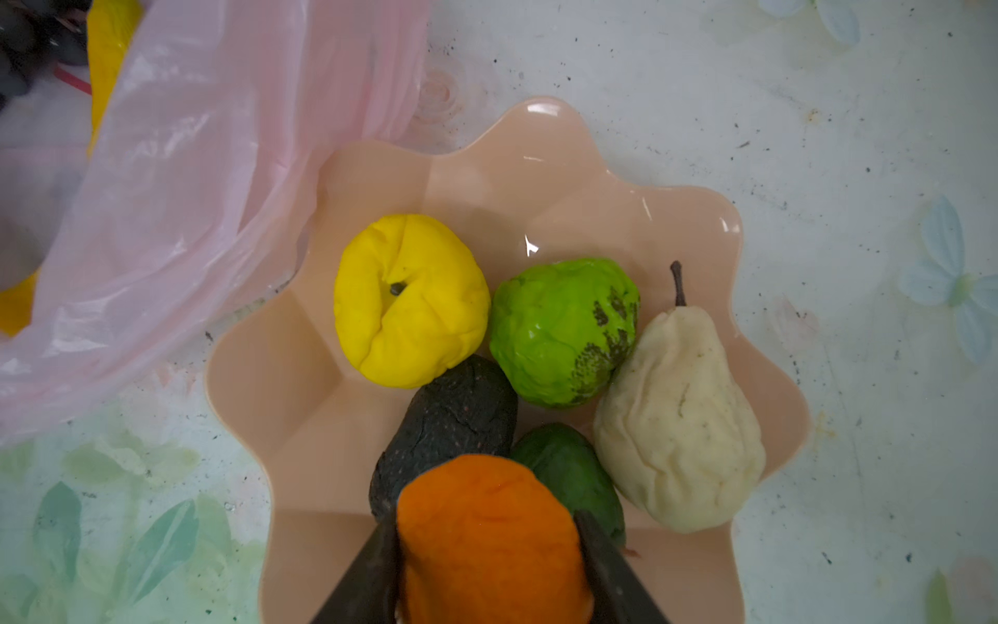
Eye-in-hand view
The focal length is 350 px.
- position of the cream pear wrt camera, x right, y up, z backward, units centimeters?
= (7.3, -3.5, -13.3)
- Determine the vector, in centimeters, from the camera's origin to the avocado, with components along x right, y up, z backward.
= (-2.1, -4.0, -15.4)
